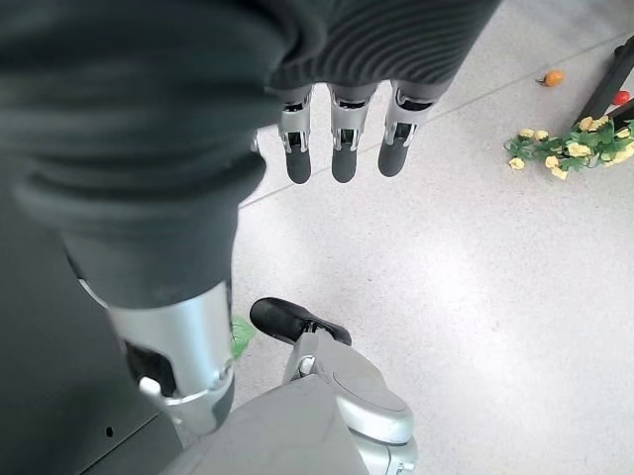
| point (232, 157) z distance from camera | 58 mm |
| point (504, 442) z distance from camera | 546 mm |
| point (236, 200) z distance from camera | 64 mm |
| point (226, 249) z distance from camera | 71 mm |
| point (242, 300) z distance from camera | 593 mm |
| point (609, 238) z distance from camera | 613 mm |
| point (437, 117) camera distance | 670 mm |
